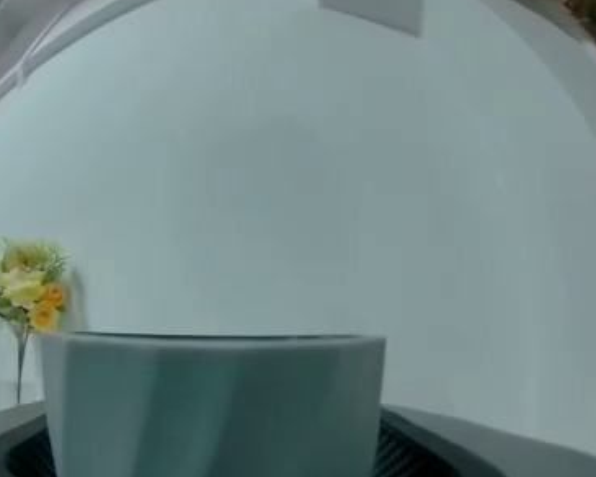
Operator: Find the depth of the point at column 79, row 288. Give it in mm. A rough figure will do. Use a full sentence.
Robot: Measured from the camera, the point at column 79, row 288 is 261mm away.
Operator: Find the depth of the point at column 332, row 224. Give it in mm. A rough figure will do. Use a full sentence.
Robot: Measured from the camera, the point at column 332, row 224 is 284mm away.
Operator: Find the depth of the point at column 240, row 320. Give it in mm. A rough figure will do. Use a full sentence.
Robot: Measured from the camera, the point at column 240, row 320 is 249mm away.
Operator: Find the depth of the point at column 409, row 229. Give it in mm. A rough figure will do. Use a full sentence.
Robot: Measured from the camera, the point at column 409, row 229 is 280mm away.
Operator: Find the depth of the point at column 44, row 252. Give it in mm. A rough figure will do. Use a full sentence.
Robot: Measured from the camera, the point at column 44, row 252 is 231mm away.
